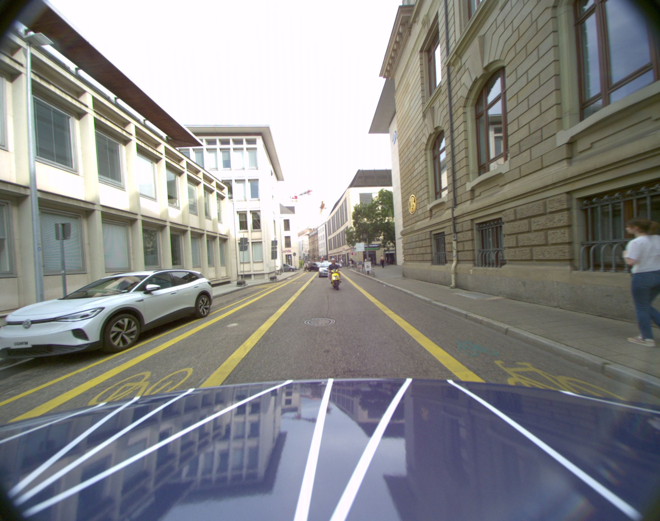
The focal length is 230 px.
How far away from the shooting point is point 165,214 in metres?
12.8

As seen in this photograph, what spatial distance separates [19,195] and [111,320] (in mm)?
6187

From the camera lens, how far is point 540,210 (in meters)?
5.89

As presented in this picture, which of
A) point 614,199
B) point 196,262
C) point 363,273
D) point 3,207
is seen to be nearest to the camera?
point 614,199

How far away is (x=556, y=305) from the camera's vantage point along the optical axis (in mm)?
5495

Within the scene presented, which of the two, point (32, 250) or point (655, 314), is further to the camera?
point (32, 250)

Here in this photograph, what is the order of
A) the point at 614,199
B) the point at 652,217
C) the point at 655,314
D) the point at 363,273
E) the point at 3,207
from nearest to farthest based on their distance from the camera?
the point at 655,314 → the point at 652,217 → the point at 614,199 → the point at 3,207 → the point at 363,273

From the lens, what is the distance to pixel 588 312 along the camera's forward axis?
4839 millimetres

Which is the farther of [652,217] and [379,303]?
[379,303]

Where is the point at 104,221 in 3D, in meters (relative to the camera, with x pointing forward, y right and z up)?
(9.63, -9.43, 1.71)

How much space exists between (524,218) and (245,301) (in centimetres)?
1099

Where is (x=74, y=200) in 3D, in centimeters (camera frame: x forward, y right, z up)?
(853, -945, 230)

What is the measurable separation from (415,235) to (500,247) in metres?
6.64

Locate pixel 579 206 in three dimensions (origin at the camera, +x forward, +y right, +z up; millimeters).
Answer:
(5144, 5512, 1246)

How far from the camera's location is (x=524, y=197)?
627 cm

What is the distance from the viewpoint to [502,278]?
7.23 m

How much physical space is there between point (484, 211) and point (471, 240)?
1.26 meters

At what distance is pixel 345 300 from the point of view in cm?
953

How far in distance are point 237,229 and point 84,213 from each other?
14771 millimetres

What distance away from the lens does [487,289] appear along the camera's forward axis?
7.94 m

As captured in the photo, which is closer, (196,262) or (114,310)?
(114,310)

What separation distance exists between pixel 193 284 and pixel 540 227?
390 inches

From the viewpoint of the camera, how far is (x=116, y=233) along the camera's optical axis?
10.2 meters
